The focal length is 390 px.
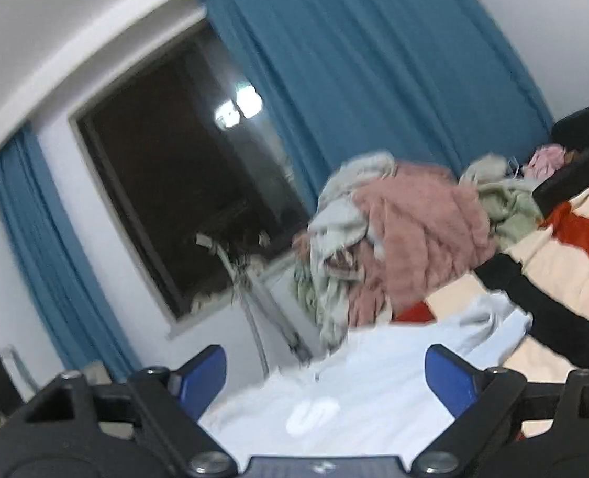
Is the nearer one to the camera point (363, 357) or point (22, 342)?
point (363, 357)

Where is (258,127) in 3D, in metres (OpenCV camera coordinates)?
(-0.201, -0.615, 2.071)

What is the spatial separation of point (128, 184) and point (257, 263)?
94.2cm

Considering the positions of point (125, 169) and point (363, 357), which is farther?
point (125, 169)

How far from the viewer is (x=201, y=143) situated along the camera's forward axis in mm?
2102

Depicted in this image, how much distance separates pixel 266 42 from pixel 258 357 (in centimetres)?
164.3

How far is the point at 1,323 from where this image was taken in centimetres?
163.1

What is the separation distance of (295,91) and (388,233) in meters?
0.954

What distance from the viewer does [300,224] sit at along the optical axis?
6.810ft

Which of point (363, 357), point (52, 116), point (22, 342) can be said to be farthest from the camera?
point (52, 116)

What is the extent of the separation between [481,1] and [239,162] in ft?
5.460

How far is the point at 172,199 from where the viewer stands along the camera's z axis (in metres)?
2.119

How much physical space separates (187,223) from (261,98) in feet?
2.605

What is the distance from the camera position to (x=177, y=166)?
2.114 meters

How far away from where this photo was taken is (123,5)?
1758 millimetres

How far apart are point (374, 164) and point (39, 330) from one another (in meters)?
2.063

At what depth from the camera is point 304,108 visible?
1848 millimetres

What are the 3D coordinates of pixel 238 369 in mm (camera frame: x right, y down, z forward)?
(-306, 689, 1964)

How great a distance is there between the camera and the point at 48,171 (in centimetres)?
201.1

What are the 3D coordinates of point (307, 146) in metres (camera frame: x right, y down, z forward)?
(0.058, -0.455, 1.870)

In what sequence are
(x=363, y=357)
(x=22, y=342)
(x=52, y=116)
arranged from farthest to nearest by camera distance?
(x=52, y=116), (x=22, y=342), (x=363, y=357)

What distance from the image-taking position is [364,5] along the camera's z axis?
5.932 ft

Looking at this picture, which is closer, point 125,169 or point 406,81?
point 406,81
